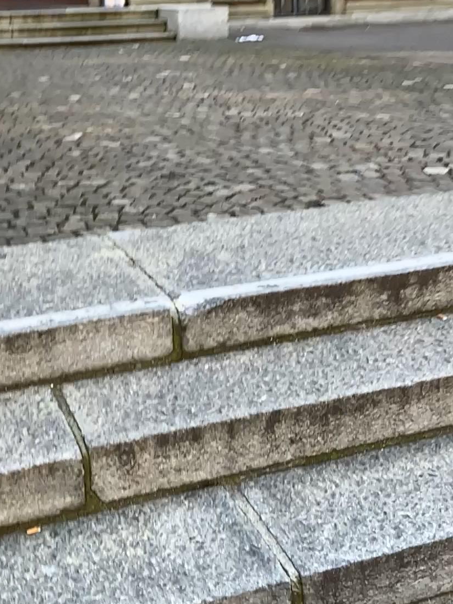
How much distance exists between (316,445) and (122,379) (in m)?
0.47

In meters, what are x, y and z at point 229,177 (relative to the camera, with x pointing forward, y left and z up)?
(3.52, -0.01, 0.50)

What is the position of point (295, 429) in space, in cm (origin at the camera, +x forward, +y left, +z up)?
(201, -15, -28)

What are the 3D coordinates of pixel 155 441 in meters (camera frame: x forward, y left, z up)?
(1.90, 0.15, -0.30)

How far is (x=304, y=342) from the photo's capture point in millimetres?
2271

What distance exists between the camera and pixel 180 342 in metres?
2.22

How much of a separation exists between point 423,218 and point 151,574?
5.39 feet

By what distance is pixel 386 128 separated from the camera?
4384mm

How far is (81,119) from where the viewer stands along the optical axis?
4778mm

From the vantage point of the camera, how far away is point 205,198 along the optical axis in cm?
323

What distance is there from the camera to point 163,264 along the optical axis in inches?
97.7

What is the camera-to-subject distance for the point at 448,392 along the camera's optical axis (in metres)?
2.16

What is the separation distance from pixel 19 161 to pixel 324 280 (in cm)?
201

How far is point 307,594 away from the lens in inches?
68.3

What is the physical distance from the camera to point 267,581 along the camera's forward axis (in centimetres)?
168
